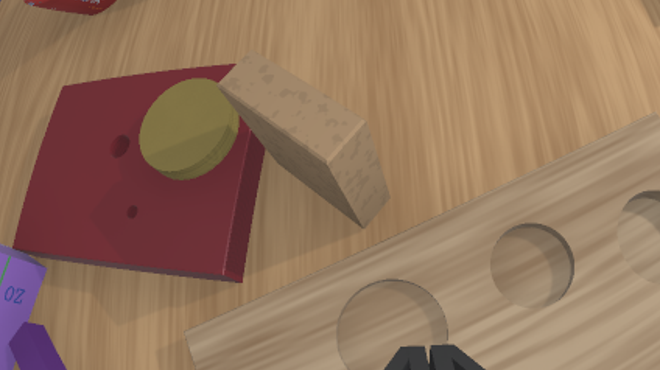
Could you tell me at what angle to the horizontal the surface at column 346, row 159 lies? ~90 degrees
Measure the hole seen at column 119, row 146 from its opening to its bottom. ~1cm
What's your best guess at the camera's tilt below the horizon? ~64 degrees
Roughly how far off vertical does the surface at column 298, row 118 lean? ~90 degrees
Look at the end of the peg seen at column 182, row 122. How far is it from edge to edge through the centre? ~4cm
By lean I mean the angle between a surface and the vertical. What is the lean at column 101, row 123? ~90 degrees
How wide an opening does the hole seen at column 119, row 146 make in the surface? ~1cm
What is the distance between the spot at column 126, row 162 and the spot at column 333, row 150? ~11cm
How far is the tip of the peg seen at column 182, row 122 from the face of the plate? ~1cm
